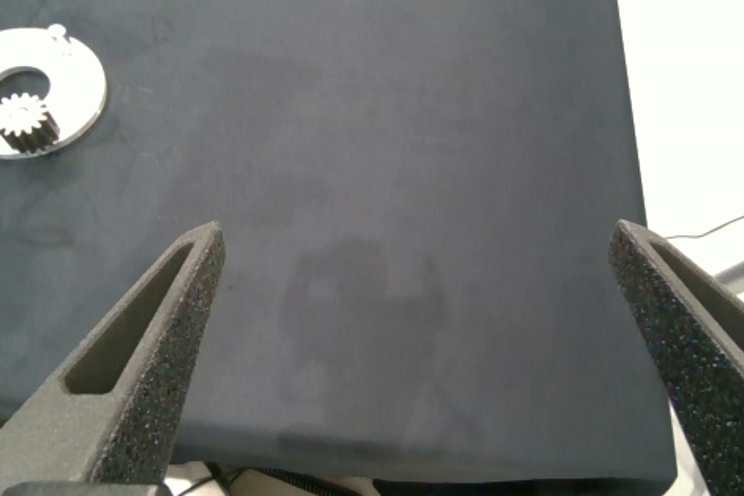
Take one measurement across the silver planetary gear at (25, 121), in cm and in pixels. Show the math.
Physical size ≈ 3.9 cm
Edges: (4, 138), (46, 107)
Apparent size = √((46 - 4)² + (138 - 107)²) = 52 px
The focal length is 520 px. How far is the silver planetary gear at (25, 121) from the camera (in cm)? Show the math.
Distance = focal length · physical size / apparent size = 520 · 3.9 / 52 = 39.0 cm
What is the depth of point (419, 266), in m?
0.434
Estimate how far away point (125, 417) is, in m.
0.075
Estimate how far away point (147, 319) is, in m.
0.096
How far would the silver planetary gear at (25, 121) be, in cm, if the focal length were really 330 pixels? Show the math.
Distance = focal length · physical size / apparent size = 330 · 3.9 / 52 = 24.8 cm
